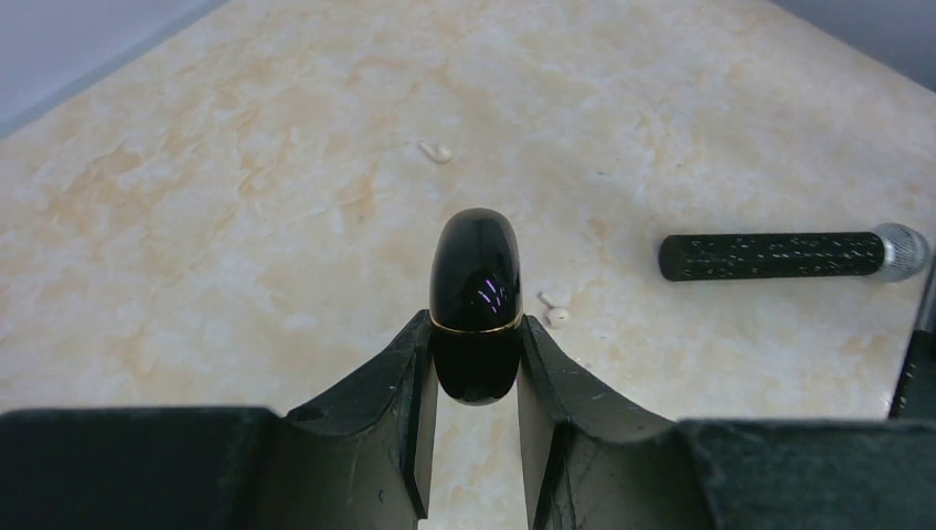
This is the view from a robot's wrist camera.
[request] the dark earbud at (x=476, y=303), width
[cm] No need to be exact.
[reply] 2
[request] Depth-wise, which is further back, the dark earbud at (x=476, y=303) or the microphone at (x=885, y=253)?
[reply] microphone
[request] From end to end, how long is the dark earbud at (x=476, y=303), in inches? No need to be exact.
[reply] 2
